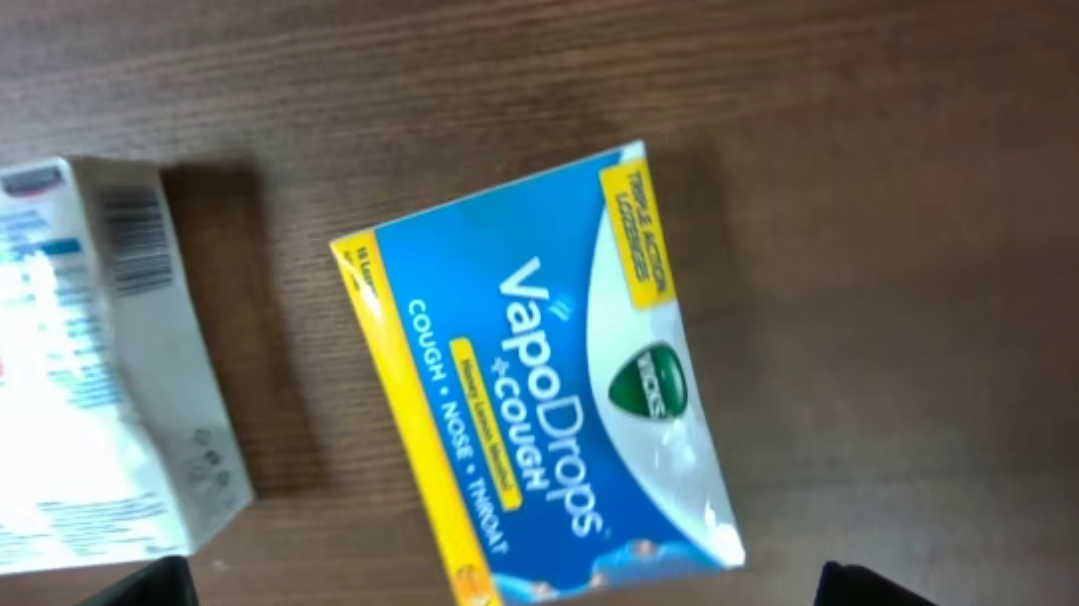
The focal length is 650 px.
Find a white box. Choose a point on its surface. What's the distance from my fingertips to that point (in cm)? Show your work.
Where the fingertips would meet: at (521, 592), depth ≈ 9.5 cm
White box: at (76, 455), depth ≈ 16.6 cm
Ahead = object depth - fingertip depth = 16.6 - 9.5 = 7.1 cm
Right of the fingertips ≈ -11.6 cm
Down from the fingertips ≈ -0.9 cm
Distance = √(ahead² + right² + down²) = √(7.1² + (-11.6)² + (-0.9)²) = 13.6 cm
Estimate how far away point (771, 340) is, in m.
0.18
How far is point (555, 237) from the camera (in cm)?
15.5
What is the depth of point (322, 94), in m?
0.18
